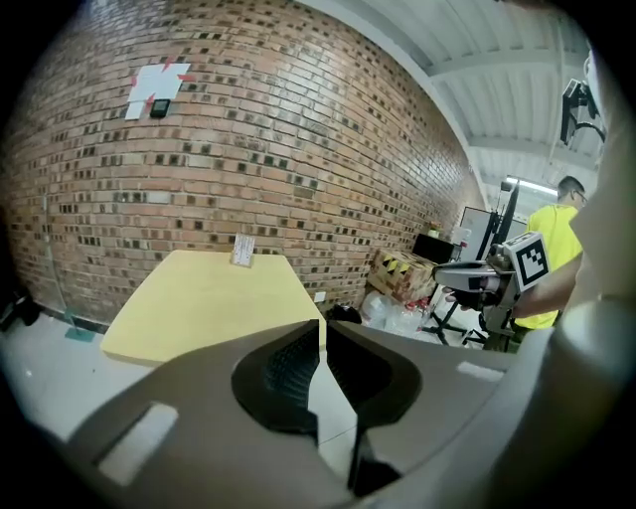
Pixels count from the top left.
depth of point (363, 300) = 144.0 cm
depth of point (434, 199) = 141.3 cm
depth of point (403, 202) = 118.5 cm
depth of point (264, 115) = 55.5 cm
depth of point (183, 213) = 56.2 cm
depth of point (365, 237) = 112.3 cm
